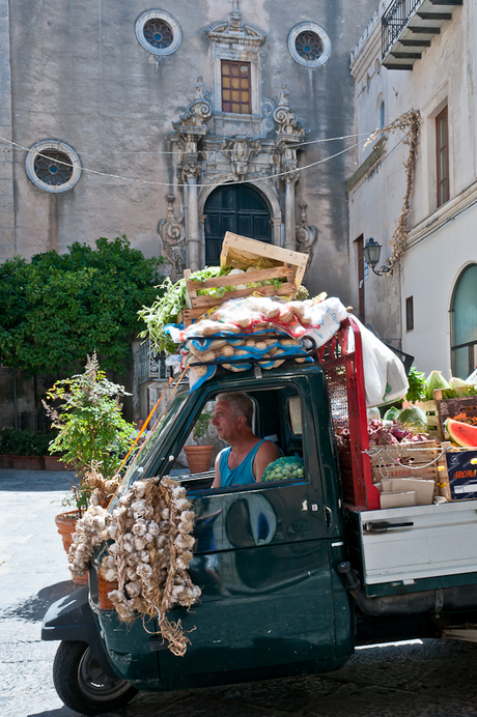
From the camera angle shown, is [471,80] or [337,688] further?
[471,80]

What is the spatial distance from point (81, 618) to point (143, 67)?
18.1 m

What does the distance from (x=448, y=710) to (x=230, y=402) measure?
2.18 m

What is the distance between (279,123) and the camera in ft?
62.0

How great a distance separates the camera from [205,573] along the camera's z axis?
10.4ft

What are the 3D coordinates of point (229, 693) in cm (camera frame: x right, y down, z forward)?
(-6, 211, 389)

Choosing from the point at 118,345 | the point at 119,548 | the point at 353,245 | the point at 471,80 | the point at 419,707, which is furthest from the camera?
the point at 353,245

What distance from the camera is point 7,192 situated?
57.3 feet

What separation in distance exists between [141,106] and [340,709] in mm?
17843

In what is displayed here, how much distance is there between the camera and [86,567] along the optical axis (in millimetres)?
3354

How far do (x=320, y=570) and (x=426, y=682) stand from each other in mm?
1403

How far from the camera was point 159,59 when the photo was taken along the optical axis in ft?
60.7

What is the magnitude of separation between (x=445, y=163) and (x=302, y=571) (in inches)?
459

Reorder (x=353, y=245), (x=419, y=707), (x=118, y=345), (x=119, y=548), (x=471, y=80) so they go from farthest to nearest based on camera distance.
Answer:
(x=353, y=245), (x=118, y=345), (x=471, y=80), (x=419, y=707), (x=119, y=548)

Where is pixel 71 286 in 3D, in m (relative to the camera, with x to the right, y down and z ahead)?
(-4.13, -1.78, 15.27)

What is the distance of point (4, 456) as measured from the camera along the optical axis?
50.6 feet

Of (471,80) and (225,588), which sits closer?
(225,588)

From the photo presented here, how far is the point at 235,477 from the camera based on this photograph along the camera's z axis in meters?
3.67

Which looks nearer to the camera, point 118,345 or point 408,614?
point 408,614

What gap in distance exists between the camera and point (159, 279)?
17125 mm

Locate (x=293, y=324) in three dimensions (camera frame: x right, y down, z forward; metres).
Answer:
(0.30, -0.18, 3.36)

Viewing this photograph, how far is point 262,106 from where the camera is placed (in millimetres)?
19188

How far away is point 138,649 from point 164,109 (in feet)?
58.5
